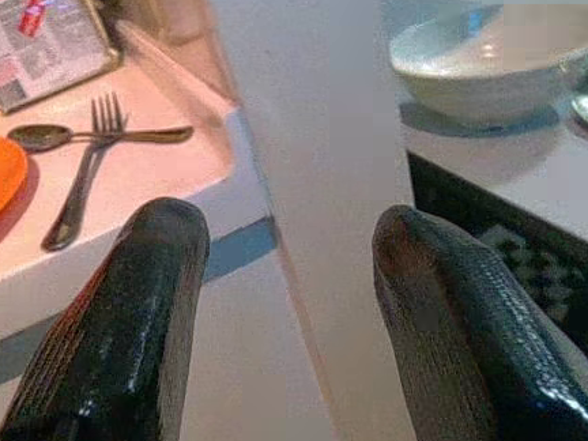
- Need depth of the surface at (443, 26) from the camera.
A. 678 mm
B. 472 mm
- B
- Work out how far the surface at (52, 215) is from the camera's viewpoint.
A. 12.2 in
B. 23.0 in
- A
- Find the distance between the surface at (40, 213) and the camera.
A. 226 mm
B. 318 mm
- B
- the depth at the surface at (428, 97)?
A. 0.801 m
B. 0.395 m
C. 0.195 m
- B
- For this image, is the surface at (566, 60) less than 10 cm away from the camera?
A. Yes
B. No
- B
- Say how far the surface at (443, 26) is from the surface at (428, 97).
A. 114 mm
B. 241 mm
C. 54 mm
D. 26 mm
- A
